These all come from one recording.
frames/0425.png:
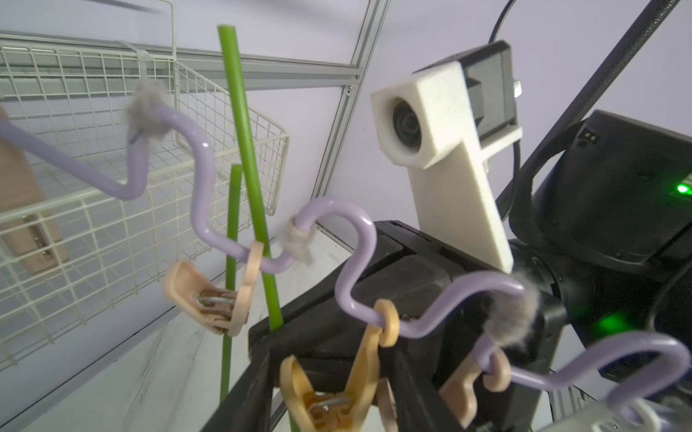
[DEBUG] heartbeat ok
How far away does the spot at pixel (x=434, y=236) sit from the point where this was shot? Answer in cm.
14.4
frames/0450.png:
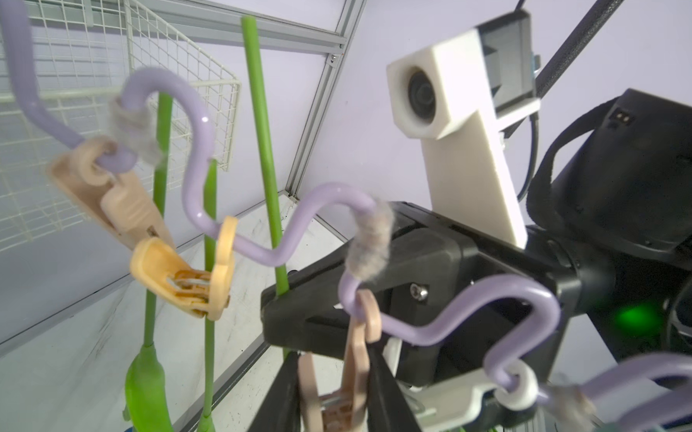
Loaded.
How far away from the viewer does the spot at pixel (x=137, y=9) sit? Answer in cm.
22.1
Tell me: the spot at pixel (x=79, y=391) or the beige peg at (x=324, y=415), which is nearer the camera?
beige peg at (x=324, y=415)
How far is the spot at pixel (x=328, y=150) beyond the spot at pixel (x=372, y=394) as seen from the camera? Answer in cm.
64.1
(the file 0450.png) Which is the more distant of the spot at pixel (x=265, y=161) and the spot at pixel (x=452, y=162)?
spot at pixel (x=452, y=162)
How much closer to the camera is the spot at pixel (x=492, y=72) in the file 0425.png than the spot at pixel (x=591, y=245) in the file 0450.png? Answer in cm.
3.6
